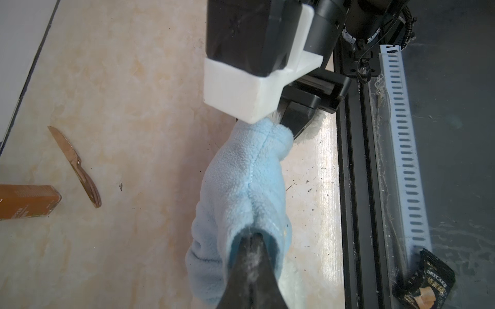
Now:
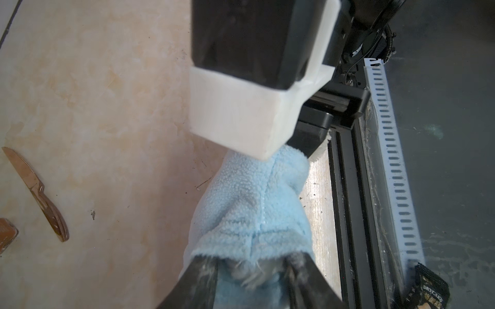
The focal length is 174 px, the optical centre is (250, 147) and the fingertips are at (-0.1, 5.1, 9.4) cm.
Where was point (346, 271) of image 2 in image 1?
[349, 252]
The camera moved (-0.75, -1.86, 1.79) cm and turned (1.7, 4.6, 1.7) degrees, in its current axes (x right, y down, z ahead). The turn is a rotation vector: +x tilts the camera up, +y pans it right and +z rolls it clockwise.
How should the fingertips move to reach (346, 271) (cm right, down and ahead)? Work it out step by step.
Same point in image 1: (349, 252)
Lens distortion: small
Corrected for the turn = (349, 252) rotated by (-1.7, -4.6, -1.7) degrees = (336, 252)
Parallax in y = 252 - 271 = -19 px
Pixels from centre = 252 - 147 = 105 px
Depth = (focal length * move down - pixels from centre * move ahead) / parallax = (174 * (-1.86) - 105 * 1.79) / (-19) = (-323.64 - 187.95) / (-19) = -511.59 / (-19) = 26.9 cm
Right of the camera: about 15.0 cm
Down from the camera: about 18.1 cm
From the fingertips = (right, down, depth) - fingertips = (15.0, 18.1, 26.9) - (-0.1, 5.1, 9.4) = (15.1, 13.0, 17.5) cm
Between the fingers? no
